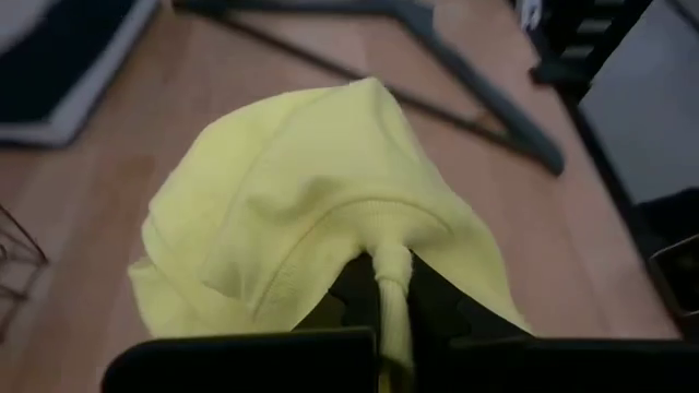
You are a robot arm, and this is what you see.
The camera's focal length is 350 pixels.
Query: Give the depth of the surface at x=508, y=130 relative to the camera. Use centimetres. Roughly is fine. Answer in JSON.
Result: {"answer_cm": 32}
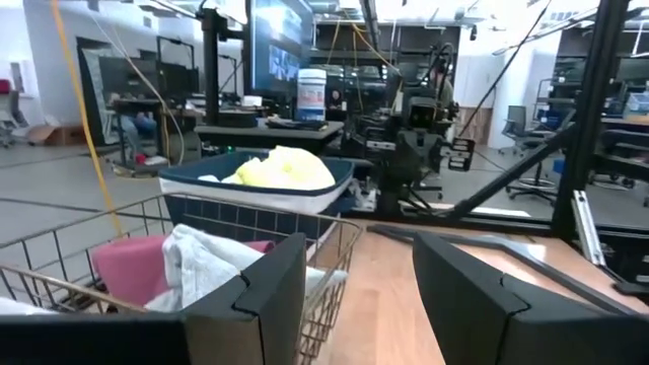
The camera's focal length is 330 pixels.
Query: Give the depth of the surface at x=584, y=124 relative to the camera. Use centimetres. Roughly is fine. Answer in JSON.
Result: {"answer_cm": 62}
